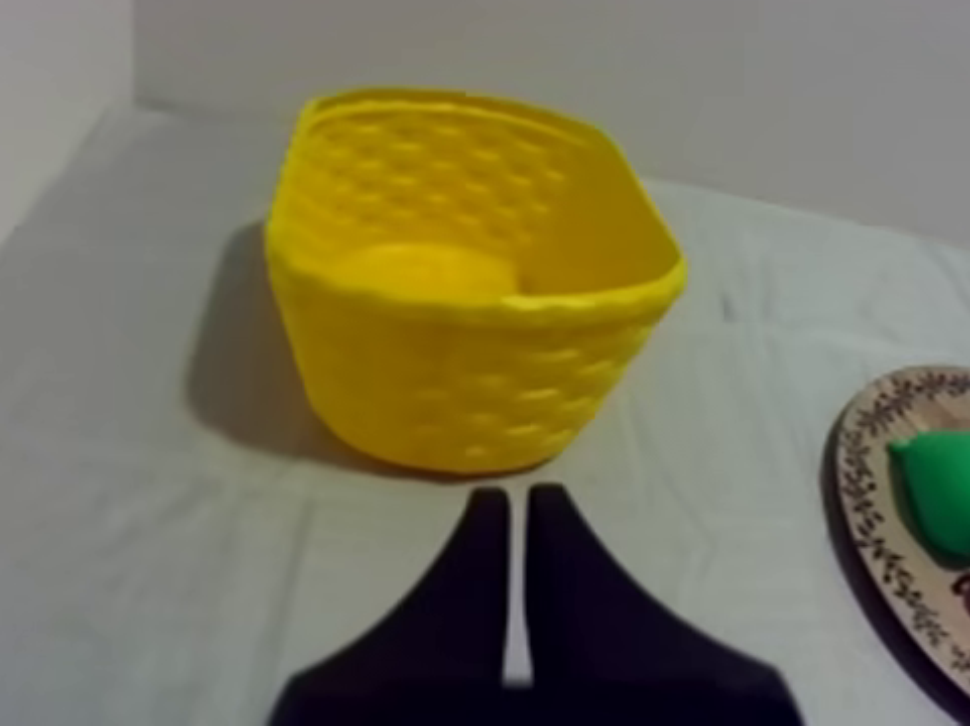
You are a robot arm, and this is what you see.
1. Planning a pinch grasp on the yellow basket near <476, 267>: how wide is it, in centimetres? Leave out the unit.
17.0
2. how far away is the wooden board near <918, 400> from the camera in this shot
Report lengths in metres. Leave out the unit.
0.483
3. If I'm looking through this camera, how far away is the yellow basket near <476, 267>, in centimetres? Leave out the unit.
52.8
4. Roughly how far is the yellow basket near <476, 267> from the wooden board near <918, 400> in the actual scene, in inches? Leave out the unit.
12.7
